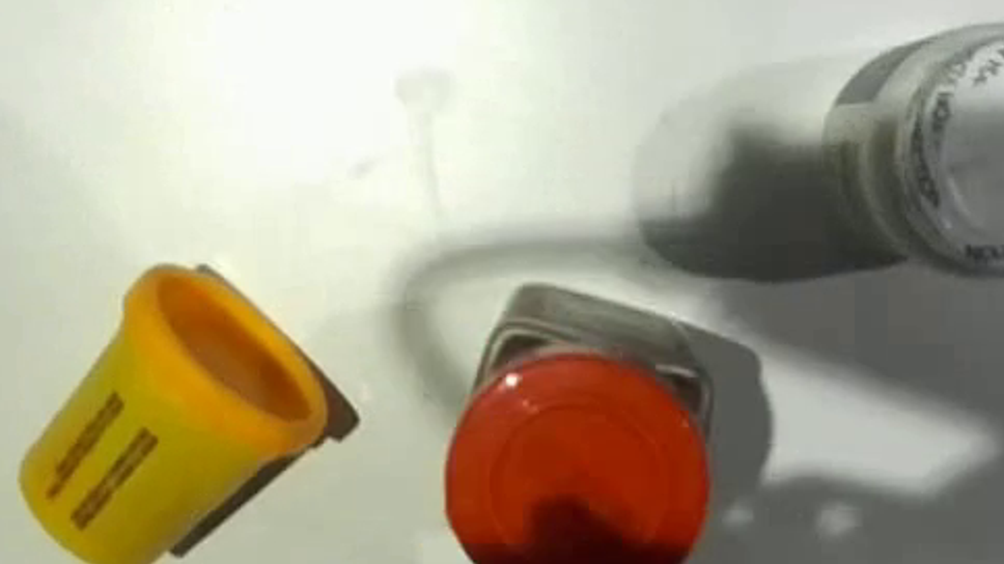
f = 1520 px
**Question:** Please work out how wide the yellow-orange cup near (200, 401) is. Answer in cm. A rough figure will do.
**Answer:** Approximately 4 centimetres

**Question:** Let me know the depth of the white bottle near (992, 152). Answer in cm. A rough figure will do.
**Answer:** Approximately 26 centimetres

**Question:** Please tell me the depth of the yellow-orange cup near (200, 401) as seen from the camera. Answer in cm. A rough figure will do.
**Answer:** Approximately 31 centimetres

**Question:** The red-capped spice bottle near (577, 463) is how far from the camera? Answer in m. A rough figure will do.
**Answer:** Approximately 0.25 metres

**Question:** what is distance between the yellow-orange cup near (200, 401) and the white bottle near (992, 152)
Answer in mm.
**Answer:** Approximately 159 millimetres

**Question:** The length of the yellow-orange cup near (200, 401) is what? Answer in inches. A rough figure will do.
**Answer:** Approximately 3 inches

